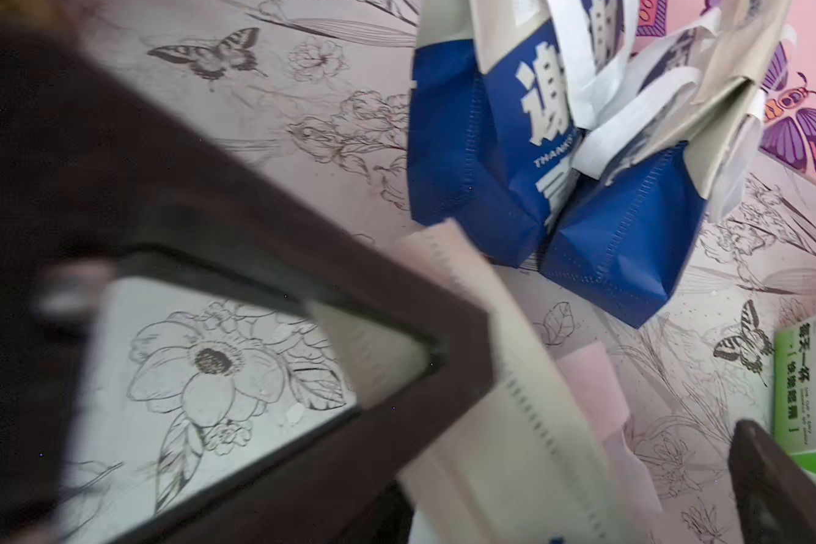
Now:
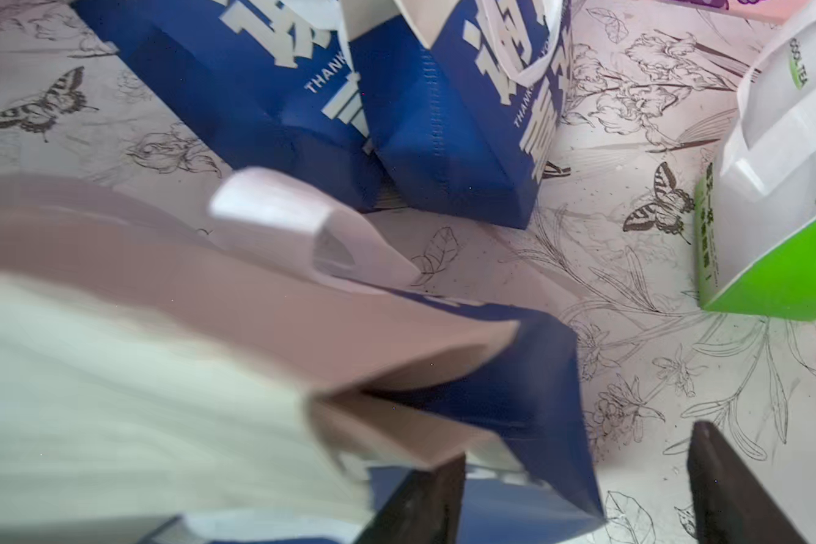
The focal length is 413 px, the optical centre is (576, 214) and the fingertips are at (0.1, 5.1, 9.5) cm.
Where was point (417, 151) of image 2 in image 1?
[594, 241]
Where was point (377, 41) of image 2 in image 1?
[640, 163]
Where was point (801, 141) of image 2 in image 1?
out of view
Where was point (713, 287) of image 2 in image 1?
[800, 442]
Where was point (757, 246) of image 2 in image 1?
out of view
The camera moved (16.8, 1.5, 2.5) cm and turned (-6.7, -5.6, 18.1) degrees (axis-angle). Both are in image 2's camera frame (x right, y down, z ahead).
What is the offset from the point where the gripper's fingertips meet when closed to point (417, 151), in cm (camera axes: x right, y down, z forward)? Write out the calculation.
In image 1: (594, 241)
Lens distortion: small
Without the rotation = (594, 241) rotated by (6.7, 5.6, -18.1) degrees = (634, 180)
Shift in x = 634 - 417 = 217 px
Pixels from centre = 634 - 576 = 58 px
Depth = (focal length × move right - pixels from centre × move ahead) / shift = (413 × 16.8 - 58 × 2.5) / 217 = (6938.4 - 145) / 217 = 6793.4 / 217 = 31.3 cm
Right of the camera ≈ -12.0 cm
Down from the camera ≈ -4.4 cm
From the fingertips = (right, down, depth) - fingertips = (-12.0, -4.4, 31.3) - (0.1, 5.1, 9.5) = (-12.1, -9.5, 21.8) cm
Would the fingertips close on that exact spot? no
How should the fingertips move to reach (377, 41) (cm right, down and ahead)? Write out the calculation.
In image 1: (640, 163)
Lens distortion: small
Without the rotation = (640, 163) rotated by (6.7, 5.6, -18.1) degrees = (656, 88)
Shift in x = 656 - 377 = 279 px
Pixels from centre = 656 - 576 = 80 px
Depth = (focal length × move right - pixels from centre × move ahead) / shift = (413 × 16.8 - 80 × 2.5) / 279 = (6938.4 - 200) / 279 = 6738.4 / 279 = 24.2 cm
Right of the camera ≈ -11.7 cm
Down from the camera ≈ -9.4 cm
From the fingertips = (right, down, depth) - fingertips = (-11.7, -9.4, 24.2) - (0.1, 5.1, 9.5) = (-11.8, -14.5, 14.7) cm
Would the fingertips close on that exact spot? no
